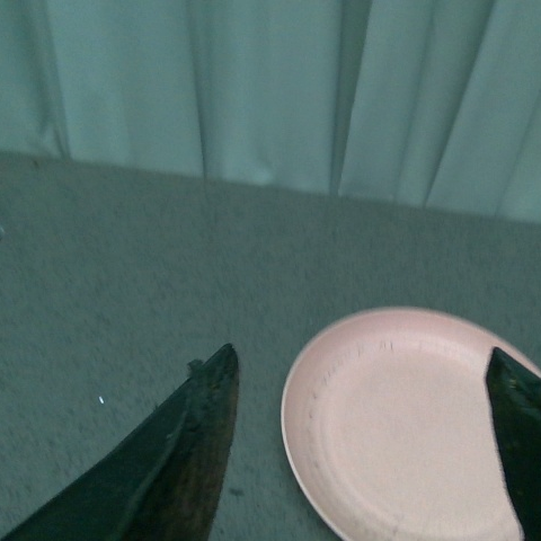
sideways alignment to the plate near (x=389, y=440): 5 cm right
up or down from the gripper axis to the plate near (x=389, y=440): down
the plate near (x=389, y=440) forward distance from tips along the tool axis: 16 cm
